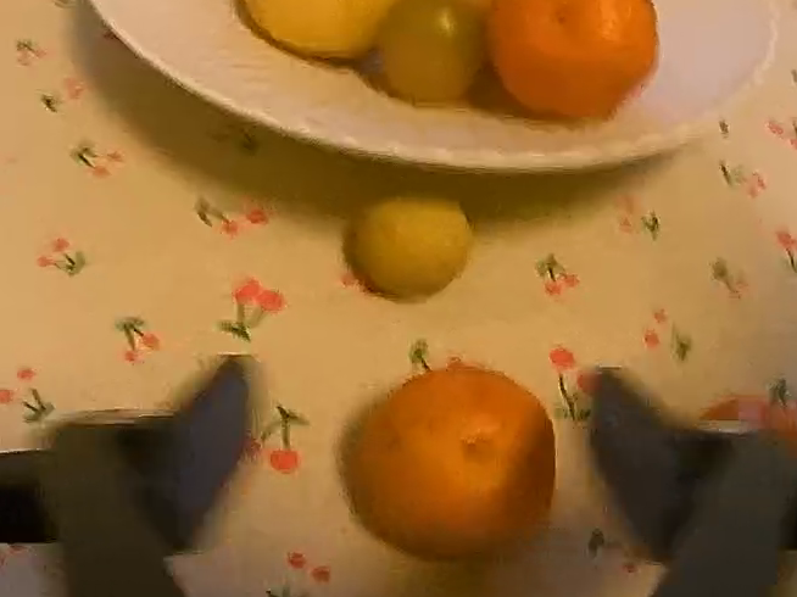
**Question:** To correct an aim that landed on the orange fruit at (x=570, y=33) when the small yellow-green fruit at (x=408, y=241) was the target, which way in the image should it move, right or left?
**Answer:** Left

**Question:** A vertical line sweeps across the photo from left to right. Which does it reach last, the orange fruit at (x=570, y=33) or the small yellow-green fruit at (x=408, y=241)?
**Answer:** The orange fruit

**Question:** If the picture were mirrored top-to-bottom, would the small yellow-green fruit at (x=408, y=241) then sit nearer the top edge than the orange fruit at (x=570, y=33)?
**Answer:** Yes

